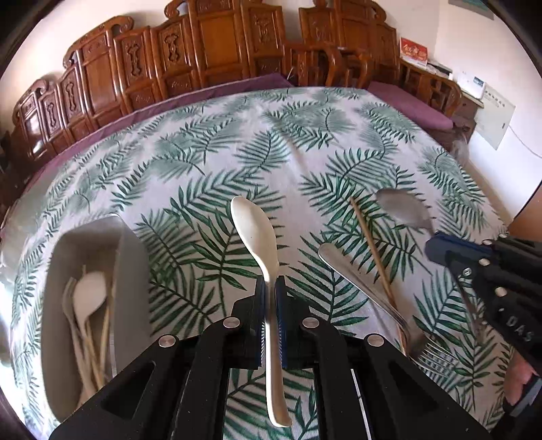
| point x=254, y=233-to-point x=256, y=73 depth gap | 748 mm |
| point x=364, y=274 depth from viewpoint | 172 mm |
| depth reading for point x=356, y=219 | 207 mm |
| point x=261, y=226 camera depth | 127 mm |
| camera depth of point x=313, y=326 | 76 mm |
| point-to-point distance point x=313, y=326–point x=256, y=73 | 1181 mm |
